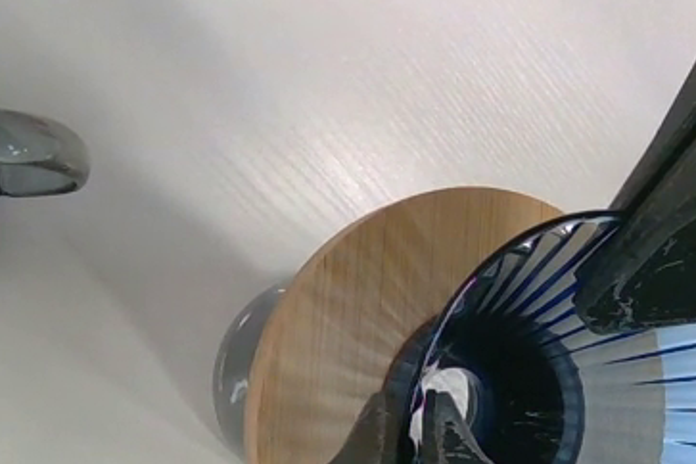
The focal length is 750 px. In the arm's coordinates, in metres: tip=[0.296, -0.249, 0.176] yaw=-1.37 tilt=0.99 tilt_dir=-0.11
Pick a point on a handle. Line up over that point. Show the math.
Handle: pixel (39, 160)
Spot straight below the gripper: (239, 380)
Gap right in the image ≈ -0.071 m
Gap up in the image ≈ 0.064 m
Image right, in the arm's axes = (cos(yaw), sin(yaw)) = (cos(-1.37), sin(-1.37)) = (0.199, -0.980)
Image up, in the arm's axes = (-sin(yaw), cos(yaw)) = (0.980, 0.199)
Move = gap right · image right + gap up · image up = -0.071 · (0.199, -0.980) + 0.064 · (0.980, 0.199) = (0.049, 0.082) m
New position = tip + move = (0.296, -0.249) + (0.049, 0.082) = (0.345, -0.167) m
Length of the move = √(0.049² + 0.082²) = 0.096 m
Lined up before moving (within 0.02 m)? 0.096 ≥ 0.02, so no
